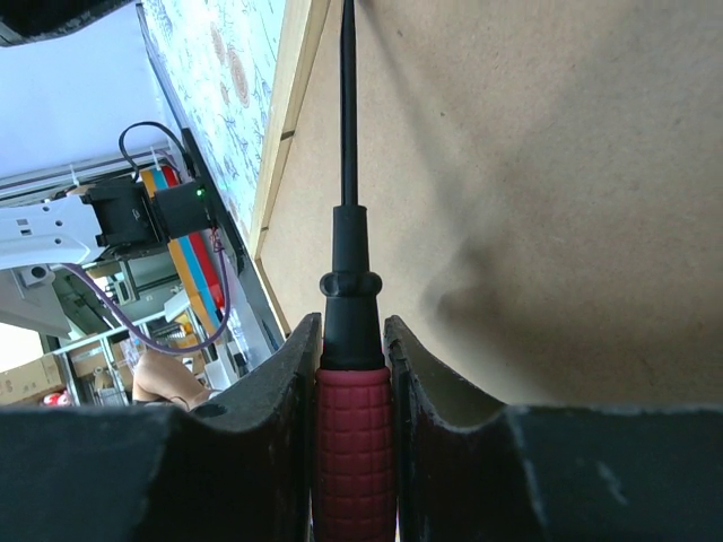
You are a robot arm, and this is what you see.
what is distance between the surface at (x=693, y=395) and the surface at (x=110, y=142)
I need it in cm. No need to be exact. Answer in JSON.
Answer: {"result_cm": 92}
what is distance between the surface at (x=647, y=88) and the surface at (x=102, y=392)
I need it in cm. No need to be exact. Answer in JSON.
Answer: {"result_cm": 404}
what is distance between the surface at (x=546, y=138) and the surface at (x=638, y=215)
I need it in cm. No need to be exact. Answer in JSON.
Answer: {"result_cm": 2}
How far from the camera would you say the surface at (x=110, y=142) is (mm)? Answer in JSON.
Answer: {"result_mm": 799}
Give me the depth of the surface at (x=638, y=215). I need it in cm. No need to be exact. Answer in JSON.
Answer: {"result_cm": 8}
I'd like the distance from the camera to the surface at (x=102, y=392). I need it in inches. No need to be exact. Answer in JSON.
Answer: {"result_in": 134}
